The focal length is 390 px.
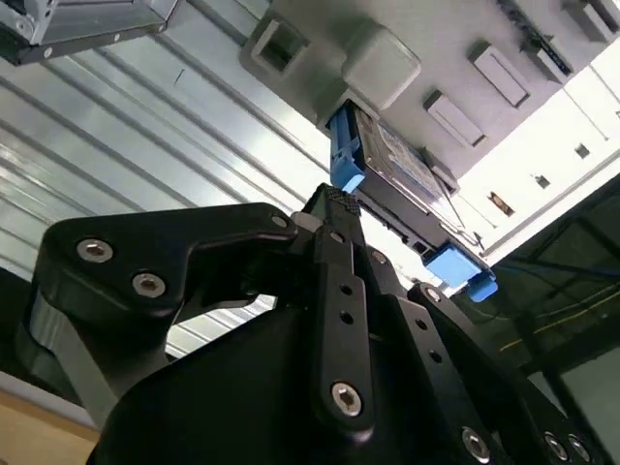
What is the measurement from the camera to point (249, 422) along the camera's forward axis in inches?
2.38

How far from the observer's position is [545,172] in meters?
0.356

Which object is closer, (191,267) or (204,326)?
(191,267)

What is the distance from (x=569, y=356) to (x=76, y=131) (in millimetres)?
1707

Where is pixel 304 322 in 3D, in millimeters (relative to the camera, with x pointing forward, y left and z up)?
(87, 1, -21)

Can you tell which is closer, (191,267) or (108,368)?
(108,368)

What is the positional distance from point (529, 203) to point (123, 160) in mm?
396

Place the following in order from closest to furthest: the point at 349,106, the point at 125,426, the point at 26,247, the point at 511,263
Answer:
the point at 125,426 → the point at 349,106 → the point at 26,247 → the point at 511,263

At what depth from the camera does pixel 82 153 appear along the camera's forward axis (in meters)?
0.365

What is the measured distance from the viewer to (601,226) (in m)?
1.201

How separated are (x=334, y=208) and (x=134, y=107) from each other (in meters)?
0.274

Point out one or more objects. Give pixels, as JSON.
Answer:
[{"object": "disk", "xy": [391, 159]}]

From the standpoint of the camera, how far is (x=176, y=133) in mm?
351

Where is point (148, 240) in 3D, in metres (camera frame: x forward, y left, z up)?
(0.081, 0.034, -0.002)

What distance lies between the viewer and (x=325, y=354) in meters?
0.070

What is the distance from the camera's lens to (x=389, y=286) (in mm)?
113

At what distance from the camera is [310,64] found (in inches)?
12.12

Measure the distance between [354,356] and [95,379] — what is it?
1.78 inches
